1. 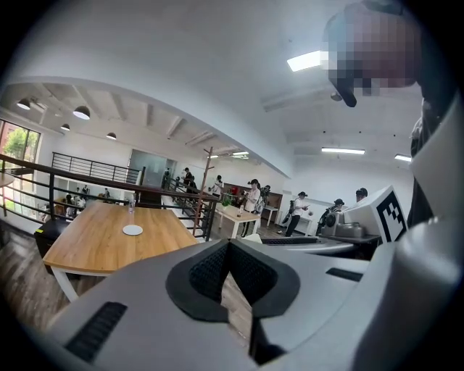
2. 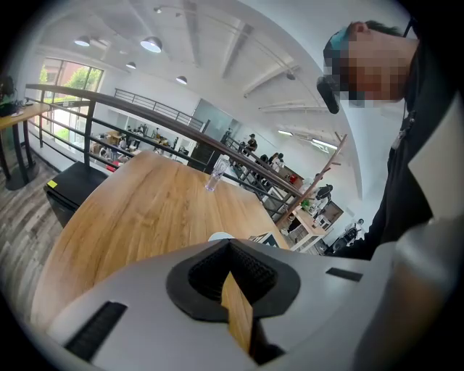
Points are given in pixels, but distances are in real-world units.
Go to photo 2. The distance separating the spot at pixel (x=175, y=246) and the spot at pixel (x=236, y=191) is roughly 2.1 ft.
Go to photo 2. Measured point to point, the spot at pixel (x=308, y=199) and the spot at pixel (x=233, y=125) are 19.9 ft apart.
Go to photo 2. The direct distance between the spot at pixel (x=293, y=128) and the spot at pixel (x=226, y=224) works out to 18.6 ft.
